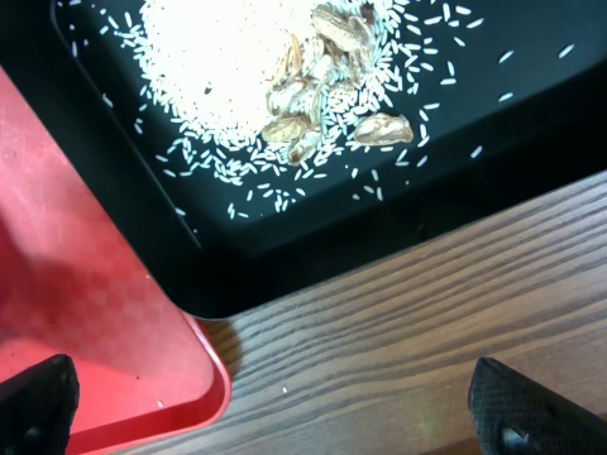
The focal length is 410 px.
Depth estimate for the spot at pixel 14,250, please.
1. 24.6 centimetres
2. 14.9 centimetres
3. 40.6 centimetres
1. 24.6 centimetres
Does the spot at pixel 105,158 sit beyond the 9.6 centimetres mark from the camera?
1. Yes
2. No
1. Yes
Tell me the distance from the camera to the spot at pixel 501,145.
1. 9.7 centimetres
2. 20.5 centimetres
2. 20.5 centimetres
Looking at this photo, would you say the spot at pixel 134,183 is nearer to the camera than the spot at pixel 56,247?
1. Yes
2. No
1. Yes
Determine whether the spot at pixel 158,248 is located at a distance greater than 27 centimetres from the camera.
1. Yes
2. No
2. No
